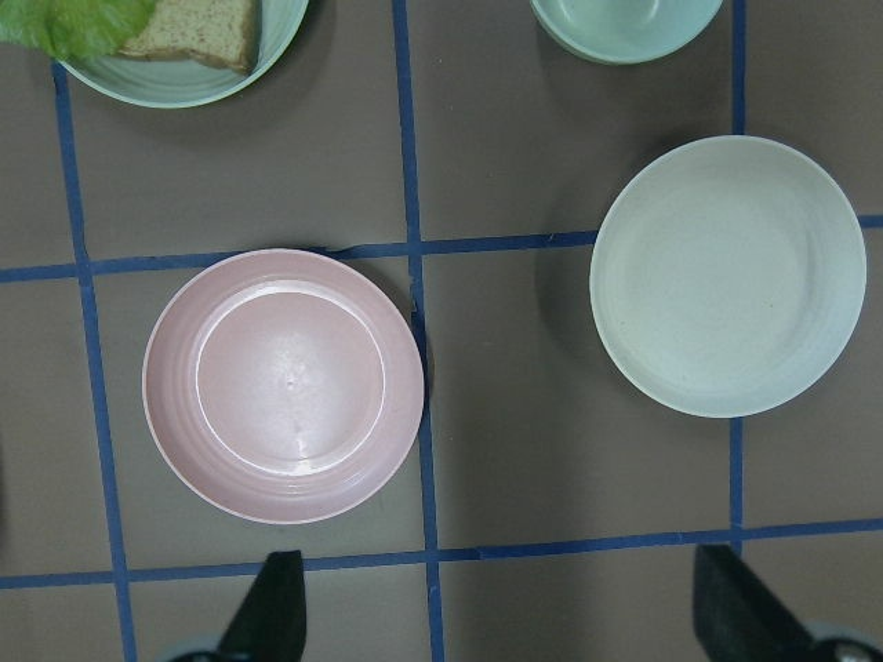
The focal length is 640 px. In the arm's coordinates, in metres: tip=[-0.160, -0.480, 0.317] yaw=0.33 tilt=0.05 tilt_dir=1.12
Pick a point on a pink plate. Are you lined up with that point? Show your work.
Pink plate: pixel (283, 385)
Spot straight below the gripper: (448, 376)
Error right in the picture: about -0.126 m
Error up in the picture: about -0.004 m
Picture right, in the arm's axes = (cos(yaw), sin(yaw)) = (cos(0.33), sin(0.33)) = (0.946, 0.324)
Picture up, in the arm's axes = (-sin(yaw), cos(yaw)) = (-0.324, 0.946)
Move = error right * picture right + error up * picture up = -0.126 * (0.946, 0.324) + (-0.004) * (-0.324, 0.946) = (-0.118, -0.045) m
Goal = tip + move = (-0.160, -0.480) + (-0.118, -0.045) = (-0.278, -0.525) m
Distance to move = sqrt((-0.118)^2 + (-0.045)^2) = 0.126 m
Lined up (within 0.02 m)? 0.126 >= 0.02, so no
